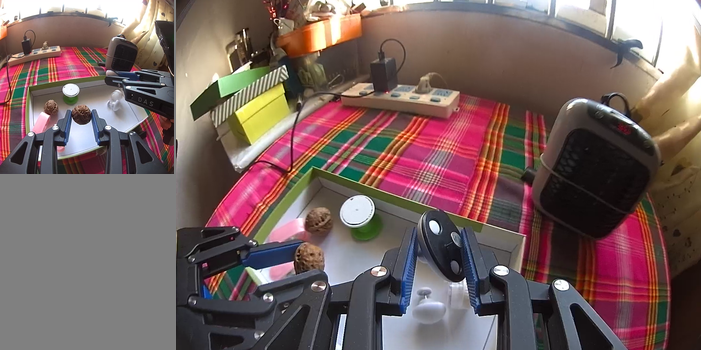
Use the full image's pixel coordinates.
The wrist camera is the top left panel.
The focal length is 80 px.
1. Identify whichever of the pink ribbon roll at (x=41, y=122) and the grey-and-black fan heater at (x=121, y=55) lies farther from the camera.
the grey-and-black fan heater
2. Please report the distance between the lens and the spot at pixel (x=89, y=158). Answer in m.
0.105 metres
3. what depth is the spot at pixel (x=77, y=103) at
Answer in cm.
17.9 centimetres
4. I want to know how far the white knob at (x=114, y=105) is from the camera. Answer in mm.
174 millimetres
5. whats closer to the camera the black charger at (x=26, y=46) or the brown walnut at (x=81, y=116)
the brown walnut
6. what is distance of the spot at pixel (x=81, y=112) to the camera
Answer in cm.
10.7 centimetres
